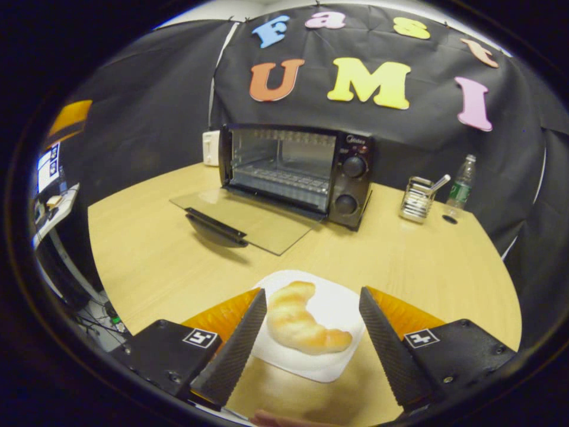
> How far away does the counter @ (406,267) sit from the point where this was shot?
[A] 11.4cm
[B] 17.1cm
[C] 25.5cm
C
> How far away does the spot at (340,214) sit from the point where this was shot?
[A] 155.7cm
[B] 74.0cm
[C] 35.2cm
C
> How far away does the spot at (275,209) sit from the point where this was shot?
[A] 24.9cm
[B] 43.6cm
B
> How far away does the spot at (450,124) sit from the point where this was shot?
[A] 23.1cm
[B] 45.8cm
B
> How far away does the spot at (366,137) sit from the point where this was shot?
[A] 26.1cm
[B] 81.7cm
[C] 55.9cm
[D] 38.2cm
A
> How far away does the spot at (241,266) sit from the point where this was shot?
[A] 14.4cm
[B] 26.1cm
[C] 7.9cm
B
